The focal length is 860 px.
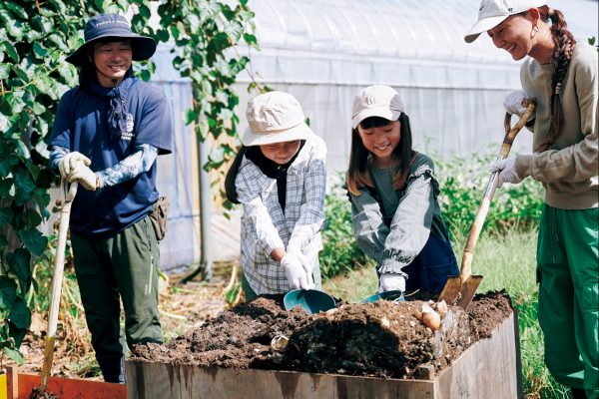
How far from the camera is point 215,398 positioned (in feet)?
8.18

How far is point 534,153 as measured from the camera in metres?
2.93

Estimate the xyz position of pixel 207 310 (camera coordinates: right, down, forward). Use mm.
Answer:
(-609, 734, 5652)

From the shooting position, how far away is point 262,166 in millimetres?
3396

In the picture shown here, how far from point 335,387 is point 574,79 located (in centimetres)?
127

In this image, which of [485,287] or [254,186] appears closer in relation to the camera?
[254,186]

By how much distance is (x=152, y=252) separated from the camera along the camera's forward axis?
3.64 metres

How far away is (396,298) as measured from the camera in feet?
9.56

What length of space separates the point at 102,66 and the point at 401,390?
77.6 inches

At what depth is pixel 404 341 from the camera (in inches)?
94.0

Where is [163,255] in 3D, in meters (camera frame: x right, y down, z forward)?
(-1.15, 0.47, 7.21)

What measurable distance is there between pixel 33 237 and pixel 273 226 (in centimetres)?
113

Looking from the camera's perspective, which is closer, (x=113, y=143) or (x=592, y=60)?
(x=592, y=60)

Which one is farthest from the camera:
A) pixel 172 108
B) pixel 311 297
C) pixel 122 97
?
pixel 172 108

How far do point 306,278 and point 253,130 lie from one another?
0.63m

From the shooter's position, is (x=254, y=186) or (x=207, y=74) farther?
(x=207, y=74)

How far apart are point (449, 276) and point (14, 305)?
189 centimetres

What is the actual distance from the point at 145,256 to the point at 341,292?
1.95 m

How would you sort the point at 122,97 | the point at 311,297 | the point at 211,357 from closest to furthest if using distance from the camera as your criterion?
the point at 211,357 → the point at 311,297 → the point at 122,97

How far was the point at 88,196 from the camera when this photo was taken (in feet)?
11.5

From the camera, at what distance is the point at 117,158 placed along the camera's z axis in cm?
352

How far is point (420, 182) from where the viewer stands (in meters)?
3.11

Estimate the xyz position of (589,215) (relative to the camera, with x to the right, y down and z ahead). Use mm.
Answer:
(953, 54, 2818)
